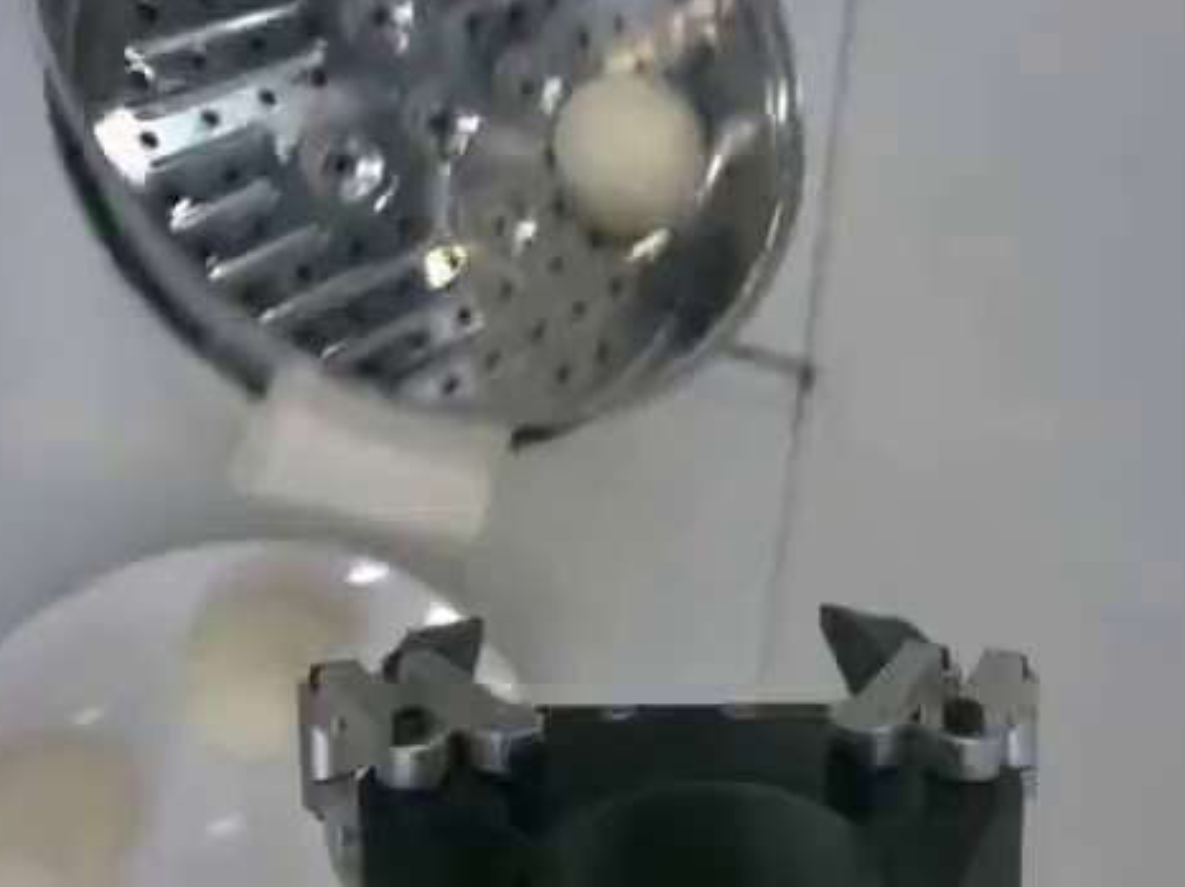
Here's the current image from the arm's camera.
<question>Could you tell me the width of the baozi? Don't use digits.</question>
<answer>sixty-nine millimetres</answer>
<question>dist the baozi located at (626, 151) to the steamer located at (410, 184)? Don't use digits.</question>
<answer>ninety-six millimetres</answer>
